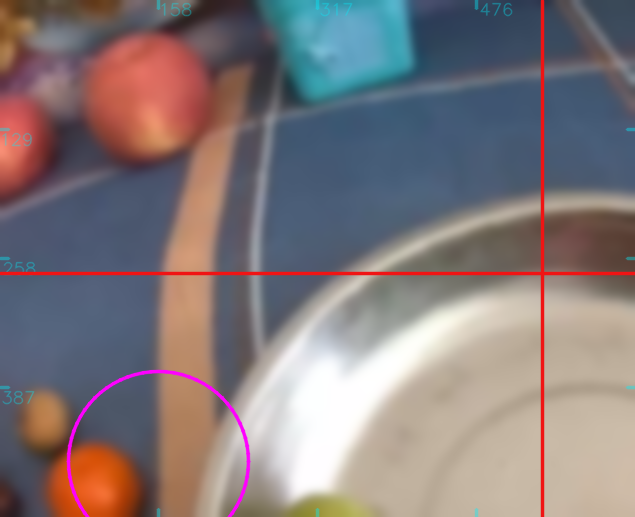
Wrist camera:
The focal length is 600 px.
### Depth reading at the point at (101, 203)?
33.8 cm

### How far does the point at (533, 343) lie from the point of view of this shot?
20.3 cm

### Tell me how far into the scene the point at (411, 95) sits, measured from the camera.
32.0 cm

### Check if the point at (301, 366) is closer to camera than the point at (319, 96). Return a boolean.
True

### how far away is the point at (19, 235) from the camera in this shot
35.0 cm

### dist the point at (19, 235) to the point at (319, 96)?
20.3 cm

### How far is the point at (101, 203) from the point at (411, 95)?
18.5 cm

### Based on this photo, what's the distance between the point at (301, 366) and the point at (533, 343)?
8.3 cm

